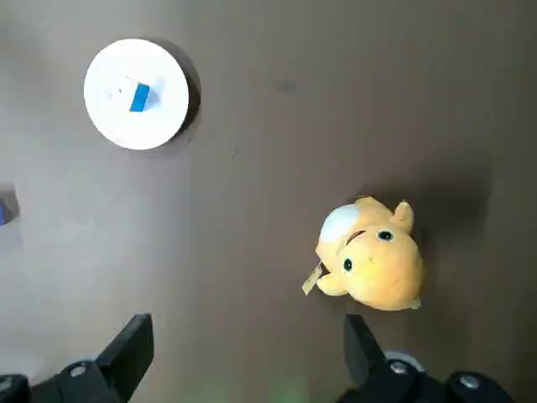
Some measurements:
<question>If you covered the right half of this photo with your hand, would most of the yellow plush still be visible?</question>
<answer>no</answer>
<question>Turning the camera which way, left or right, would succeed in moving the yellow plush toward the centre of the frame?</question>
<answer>right</answer>
